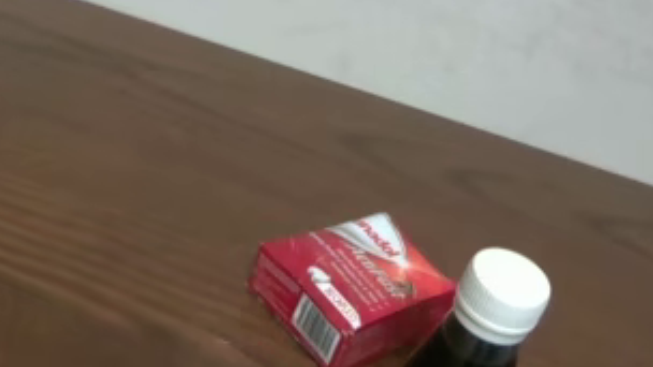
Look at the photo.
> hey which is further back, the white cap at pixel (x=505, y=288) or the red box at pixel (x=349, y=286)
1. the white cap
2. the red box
2. the red box
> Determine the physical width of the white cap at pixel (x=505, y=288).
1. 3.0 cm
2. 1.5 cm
1. 3.0 cm
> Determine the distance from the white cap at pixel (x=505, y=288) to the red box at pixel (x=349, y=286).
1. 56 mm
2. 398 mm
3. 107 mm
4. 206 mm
3. 107 mm
